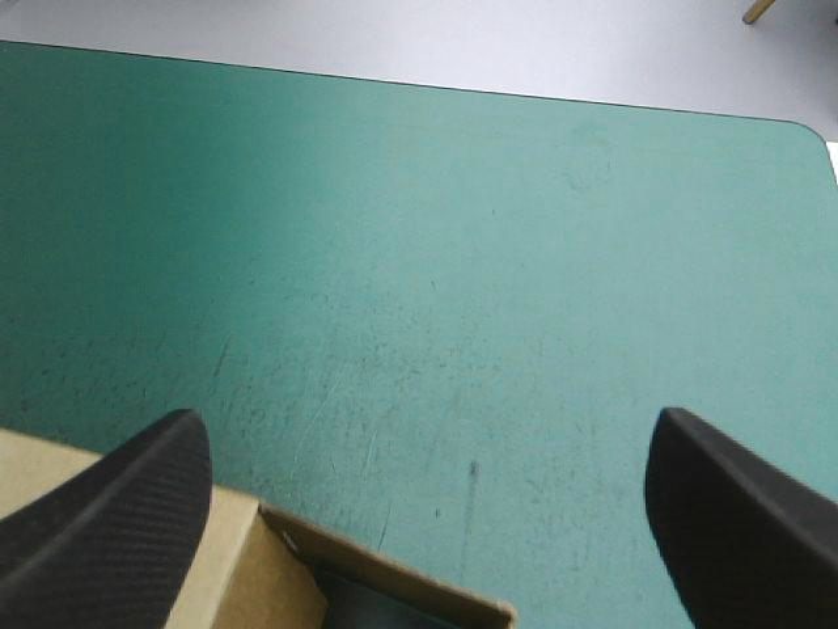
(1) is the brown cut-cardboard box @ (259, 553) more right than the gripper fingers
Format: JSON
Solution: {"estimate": false}
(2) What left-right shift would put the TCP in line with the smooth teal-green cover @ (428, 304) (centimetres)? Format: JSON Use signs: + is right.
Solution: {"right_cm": 0.6}
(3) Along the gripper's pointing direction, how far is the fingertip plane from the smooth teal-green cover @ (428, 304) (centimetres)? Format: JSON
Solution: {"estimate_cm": 36.7}
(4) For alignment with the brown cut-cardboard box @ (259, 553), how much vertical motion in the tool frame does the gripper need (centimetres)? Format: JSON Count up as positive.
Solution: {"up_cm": -12.2}
